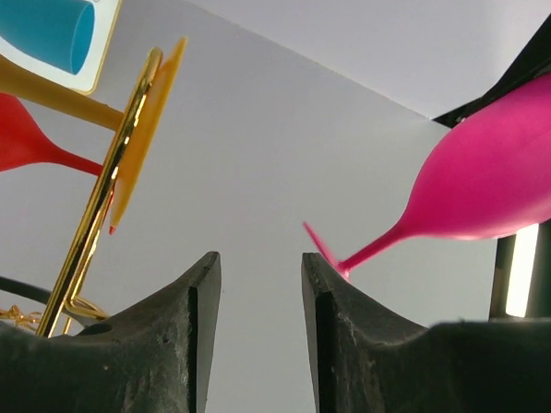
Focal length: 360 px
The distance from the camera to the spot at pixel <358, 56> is 81 cm.
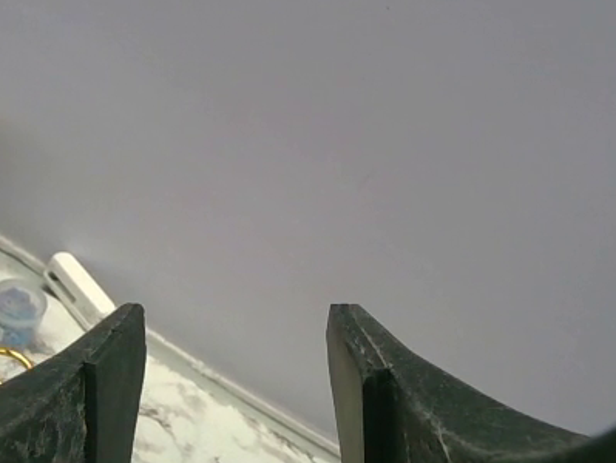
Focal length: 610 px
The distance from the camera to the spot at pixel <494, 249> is 62 cm.
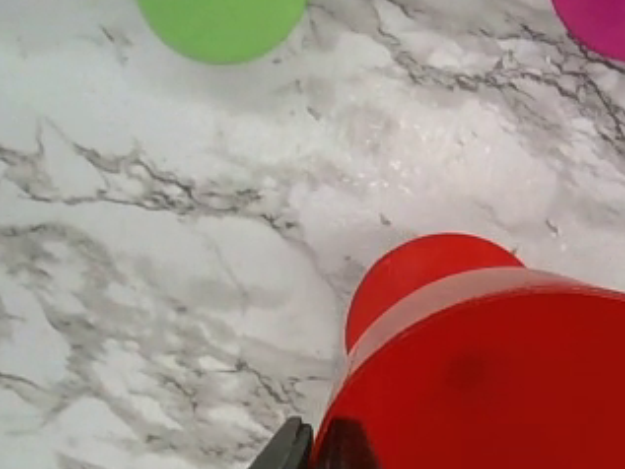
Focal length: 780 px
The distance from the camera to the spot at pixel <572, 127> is 32 cm.
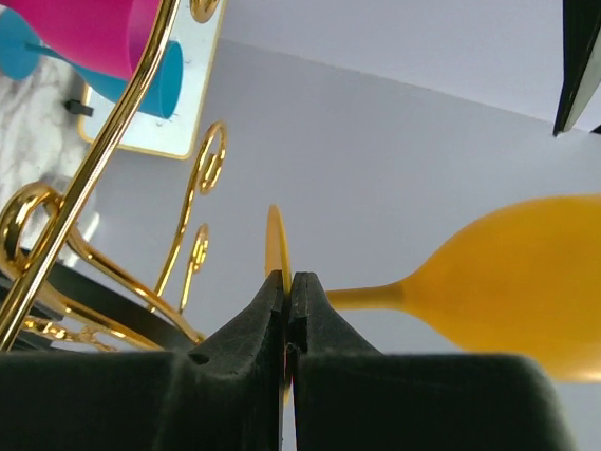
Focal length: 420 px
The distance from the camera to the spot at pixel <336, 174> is 78 cm.
